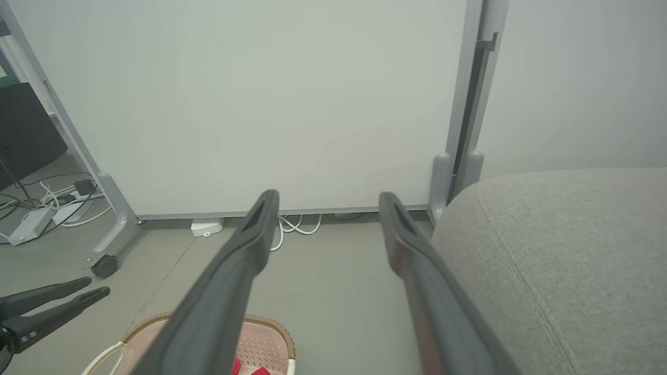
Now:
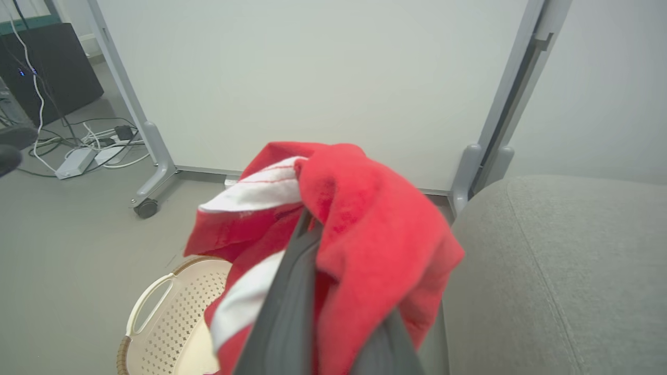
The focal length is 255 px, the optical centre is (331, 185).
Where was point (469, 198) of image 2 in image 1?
[446, 208]
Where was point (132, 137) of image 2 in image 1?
[93, 190]
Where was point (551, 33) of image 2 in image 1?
[495, 33]
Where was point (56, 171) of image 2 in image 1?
[9, 237]
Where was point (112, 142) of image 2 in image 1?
[72, 199]
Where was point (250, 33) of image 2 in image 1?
[195, 68]
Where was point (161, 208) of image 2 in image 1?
[122, 264]
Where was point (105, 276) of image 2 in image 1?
[57, 350]
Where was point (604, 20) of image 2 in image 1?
[544, 13]
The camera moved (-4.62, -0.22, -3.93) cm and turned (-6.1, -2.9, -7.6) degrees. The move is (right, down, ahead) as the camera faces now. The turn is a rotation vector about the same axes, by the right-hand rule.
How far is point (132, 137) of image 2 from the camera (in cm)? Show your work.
Match in image 1: (93, 190)
Lens distortion: too large to triangulate
Depth: about 116.2 cm
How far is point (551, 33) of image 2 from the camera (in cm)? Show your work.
Match in image 1: (495, 33)
Lens distortion: too large to triangulate
Depth: about 47.1 cm
